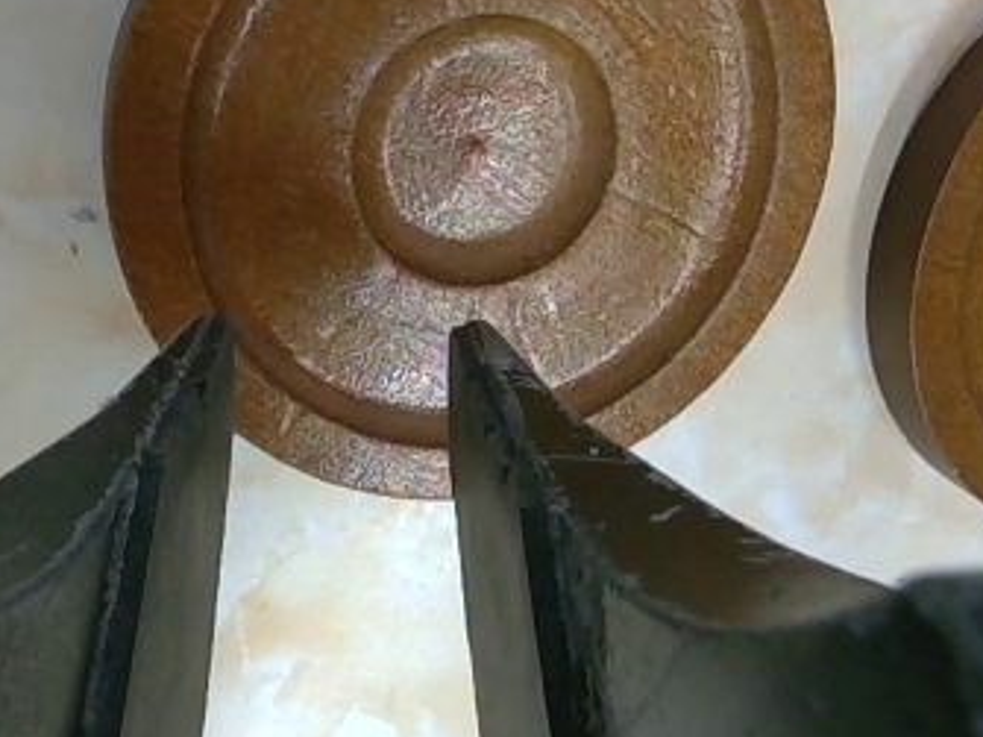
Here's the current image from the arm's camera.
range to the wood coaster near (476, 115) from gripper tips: 4.2 centimeters.
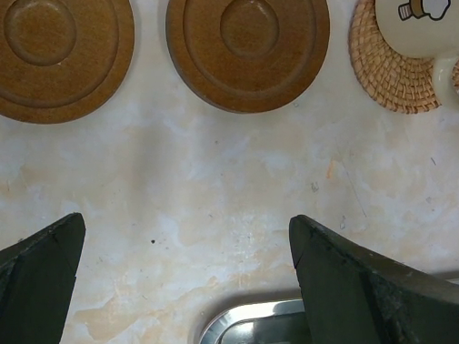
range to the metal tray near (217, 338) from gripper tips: 13.9 centimeters.
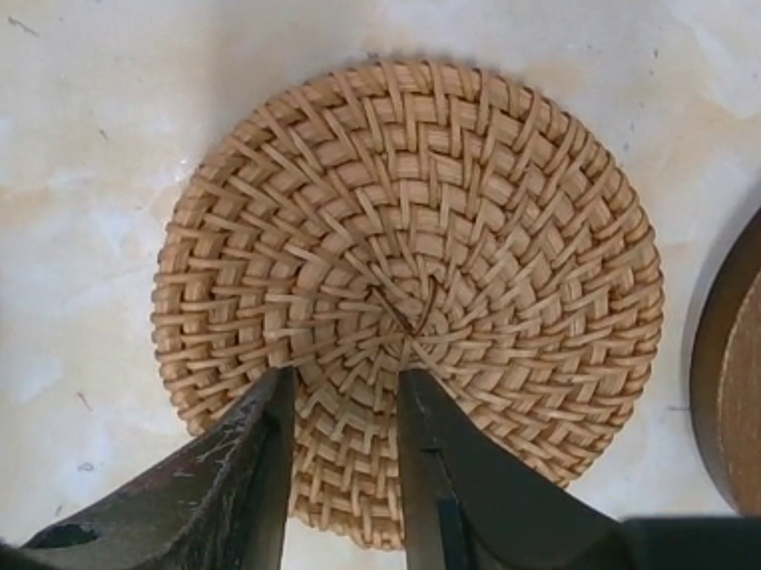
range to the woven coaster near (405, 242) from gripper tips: 2.8 centimeters.
